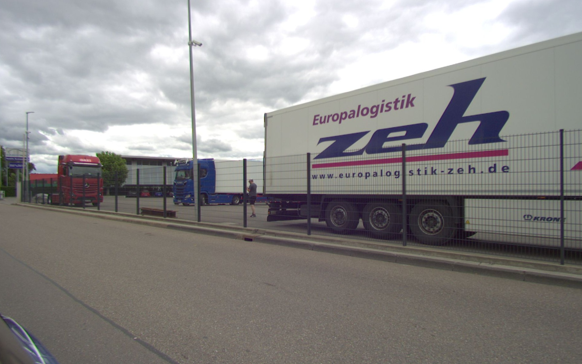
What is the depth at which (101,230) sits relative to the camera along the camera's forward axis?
12.0 m

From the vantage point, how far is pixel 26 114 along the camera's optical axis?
3274 centimetres

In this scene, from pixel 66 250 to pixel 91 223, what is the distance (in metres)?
7.03

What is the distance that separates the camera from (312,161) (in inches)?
330

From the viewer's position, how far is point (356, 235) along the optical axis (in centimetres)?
899

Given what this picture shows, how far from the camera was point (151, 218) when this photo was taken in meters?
13.6

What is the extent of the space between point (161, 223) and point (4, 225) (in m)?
8.00

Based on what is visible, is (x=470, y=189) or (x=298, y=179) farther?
(x=298, y=179)

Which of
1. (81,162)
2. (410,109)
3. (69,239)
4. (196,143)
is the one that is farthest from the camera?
(81,162)

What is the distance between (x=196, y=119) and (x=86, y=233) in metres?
5.63

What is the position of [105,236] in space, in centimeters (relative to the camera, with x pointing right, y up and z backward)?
(-599, -171, -1026)

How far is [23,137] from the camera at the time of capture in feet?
109

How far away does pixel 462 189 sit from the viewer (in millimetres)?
6979

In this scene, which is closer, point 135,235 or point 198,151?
point 135,235

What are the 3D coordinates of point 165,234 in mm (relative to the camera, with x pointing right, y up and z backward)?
(-4105, -1675, -10393)

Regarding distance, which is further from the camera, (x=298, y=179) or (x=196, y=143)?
(x=196, y=143)

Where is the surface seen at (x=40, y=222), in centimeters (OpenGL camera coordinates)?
(-1215, -190, -1535)

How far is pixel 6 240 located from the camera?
963 cm

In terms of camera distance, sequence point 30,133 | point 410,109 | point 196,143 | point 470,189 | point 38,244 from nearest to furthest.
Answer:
point 470,189
point 410,109
point 38,244
point 196,143
point 30,133

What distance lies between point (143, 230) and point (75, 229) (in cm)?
297

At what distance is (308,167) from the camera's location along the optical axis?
8.20 m

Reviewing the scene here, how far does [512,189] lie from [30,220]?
2067 cm

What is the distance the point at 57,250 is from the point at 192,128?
631cm
